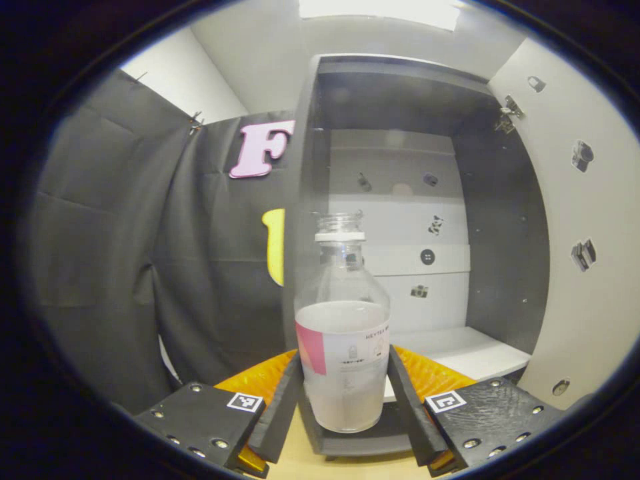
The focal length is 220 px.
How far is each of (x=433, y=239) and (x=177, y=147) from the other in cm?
122.9

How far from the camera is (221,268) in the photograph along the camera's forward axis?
715 mm

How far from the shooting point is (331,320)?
0.10m

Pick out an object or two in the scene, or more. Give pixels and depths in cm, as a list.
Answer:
- shelf (460, 347): 32.3 cm
- cabinet (400, 200): 52.4 cm

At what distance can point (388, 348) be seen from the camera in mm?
112

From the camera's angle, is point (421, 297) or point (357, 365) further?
point (421, 297)

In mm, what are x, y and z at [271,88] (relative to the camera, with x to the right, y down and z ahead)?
(-651, -2009, 1855)

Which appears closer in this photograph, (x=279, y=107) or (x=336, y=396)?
(x=336, y=396)

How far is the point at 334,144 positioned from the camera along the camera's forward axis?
0.57 metres

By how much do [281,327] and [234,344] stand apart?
226 millimetres

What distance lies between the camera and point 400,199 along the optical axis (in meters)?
0.52

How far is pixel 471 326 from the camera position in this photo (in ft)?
1.33

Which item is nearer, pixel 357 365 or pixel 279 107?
pixel 357 365

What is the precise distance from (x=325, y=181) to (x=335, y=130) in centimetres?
26.7

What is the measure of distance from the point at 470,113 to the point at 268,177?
0.74m

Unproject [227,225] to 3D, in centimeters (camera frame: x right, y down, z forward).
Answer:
(-35.0, -6.1, 75.2)

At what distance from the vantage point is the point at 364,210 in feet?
1.75

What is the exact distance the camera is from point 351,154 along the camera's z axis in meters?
0.57
